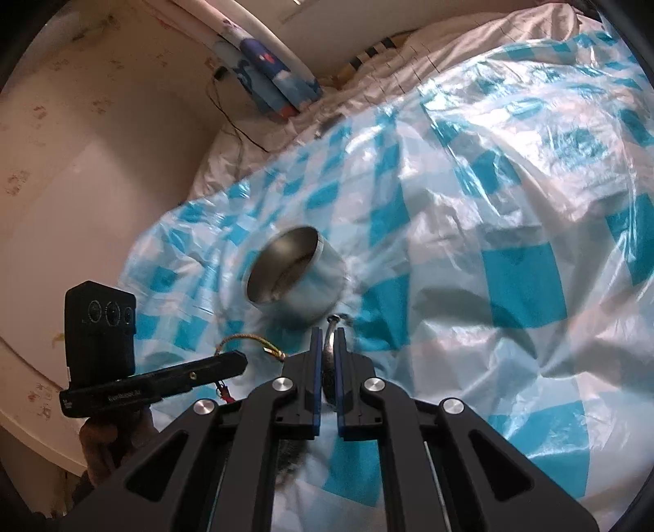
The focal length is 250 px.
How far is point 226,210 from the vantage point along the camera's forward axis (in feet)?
2.032

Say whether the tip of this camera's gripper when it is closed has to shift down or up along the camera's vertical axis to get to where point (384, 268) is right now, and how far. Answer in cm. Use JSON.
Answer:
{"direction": "up", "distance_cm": 4.1}

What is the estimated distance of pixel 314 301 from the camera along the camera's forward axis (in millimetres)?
220

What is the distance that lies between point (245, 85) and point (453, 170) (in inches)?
33.94

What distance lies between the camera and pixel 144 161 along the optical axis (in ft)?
2.459

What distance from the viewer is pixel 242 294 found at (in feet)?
1.099

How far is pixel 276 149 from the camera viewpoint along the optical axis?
0.745 meters

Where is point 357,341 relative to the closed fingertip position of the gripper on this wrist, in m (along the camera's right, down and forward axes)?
(0.021, 0.015, 0.060)

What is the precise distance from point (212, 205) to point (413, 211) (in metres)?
0.563

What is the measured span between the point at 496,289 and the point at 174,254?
562 mm

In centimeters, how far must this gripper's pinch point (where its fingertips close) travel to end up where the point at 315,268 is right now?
9.1

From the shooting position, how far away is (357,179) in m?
0.335

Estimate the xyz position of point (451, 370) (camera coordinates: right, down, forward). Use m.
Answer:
(0.071, 0.055, 0.125)

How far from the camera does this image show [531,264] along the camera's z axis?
12.2 centimetres

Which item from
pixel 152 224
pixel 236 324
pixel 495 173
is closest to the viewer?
pixel 495 173

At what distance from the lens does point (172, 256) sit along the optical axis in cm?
47.2

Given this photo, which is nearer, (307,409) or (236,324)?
(307,409)

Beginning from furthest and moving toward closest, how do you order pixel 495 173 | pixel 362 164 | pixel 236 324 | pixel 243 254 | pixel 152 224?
pixel 152 224 → pixel 243 254 → pixel 362 164 → pixel 236 324 → pixel 495 173

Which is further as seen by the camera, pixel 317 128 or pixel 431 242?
pixel 317 128

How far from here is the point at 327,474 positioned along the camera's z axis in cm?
12.9

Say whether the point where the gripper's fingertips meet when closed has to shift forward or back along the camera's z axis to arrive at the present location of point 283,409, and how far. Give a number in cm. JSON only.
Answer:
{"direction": "back", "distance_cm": 5.8}

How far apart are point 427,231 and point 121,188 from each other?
1.035 m

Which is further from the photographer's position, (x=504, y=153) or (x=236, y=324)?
(x=236, y=324)

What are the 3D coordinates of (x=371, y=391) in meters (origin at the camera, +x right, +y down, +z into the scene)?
(0.014, 0.037, 0.074)

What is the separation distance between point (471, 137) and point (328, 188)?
226 mm

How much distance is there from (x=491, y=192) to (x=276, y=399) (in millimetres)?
198

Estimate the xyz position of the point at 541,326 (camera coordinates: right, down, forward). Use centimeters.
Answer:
(12.5, 3.0, 10.6)
